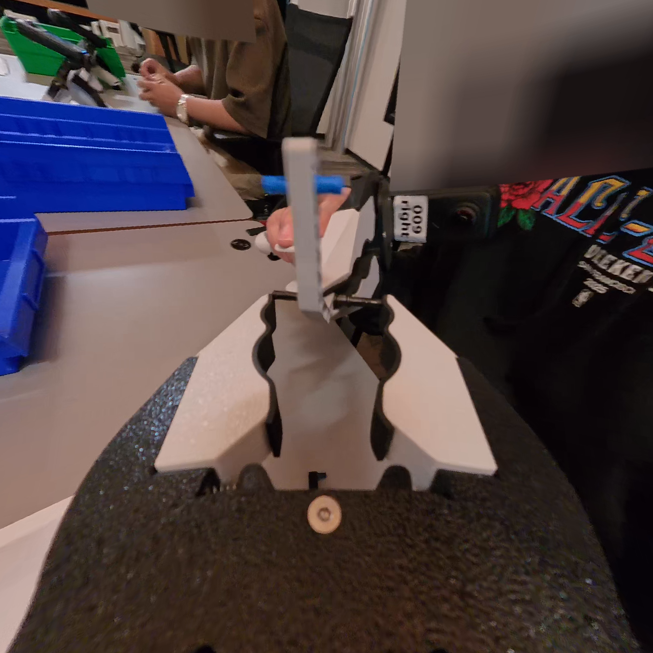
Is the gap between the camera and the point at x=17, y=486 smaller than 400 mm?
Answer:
yep
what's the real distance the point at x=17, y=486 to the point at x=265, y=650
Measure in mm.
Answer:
293
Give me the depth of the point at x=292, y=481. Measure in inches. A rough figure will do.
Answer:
10
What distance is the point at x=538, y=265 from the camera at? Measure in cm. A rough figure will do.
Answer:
26
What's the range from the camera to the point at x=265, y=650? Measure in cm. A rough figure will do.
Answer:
4
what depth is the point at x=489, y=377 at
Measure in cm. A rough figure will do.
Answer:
29
